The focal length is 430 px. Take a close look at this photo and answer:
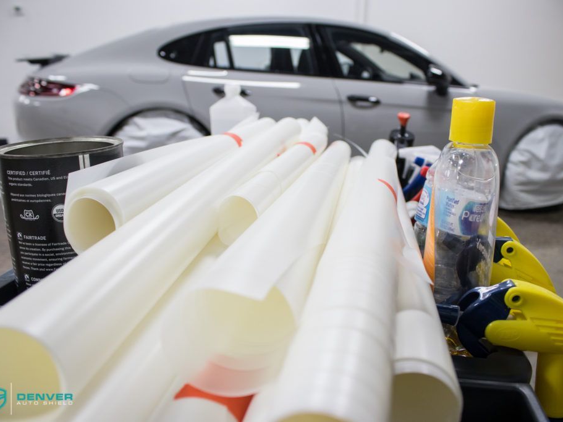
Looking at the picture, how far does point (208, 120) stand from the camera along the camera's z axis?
9.09 ft

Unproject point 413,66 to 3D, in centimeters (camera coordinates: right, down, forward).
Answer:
(91, -100, 292)

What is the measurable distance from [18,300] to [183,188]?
0.27m

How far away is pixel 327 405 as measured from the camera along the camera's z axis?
268mm

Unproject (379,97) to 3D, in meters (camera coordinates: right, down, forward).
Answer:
(0.64, -0.74, 2.76)

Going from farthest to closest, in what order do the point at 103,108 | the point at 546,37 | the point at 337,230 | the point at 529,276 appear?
the point at 546,37, the point at 103,108, the point at 529,276, the point at 337,230

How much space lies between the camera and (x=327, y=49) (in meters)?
2.86

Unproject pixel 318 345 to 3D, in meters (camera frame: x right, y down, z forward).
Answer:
(0.03, 0.10, 0.32)

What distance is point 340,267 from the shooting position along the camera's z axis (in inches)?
16.3

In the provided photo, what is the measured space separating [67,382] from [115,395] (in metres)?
0.05

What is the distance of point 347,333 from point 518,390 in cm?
31

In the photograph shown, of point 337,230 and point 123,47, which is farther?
point 123,47

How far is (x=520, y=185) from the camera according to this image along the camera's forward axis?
300 cm

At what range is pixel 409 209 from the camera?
95cm

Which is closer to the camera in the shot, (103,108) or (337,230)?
(337,230)

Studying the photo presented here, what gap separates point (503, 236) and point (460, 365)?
0.39m

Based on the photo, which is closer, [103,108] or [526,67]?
[103,108]

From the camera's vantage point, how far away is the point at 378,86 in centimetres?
278

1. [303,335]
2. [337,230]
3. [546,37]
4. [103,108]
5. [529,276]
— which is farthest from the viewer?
[546,37]

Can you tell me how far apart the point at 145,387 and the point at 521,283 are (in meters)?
0.47

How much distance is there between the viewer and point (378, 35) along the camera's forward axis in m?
2.86

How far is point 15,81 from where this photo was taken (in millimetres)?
5044

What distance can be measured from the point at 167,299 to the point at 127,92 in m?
2.55
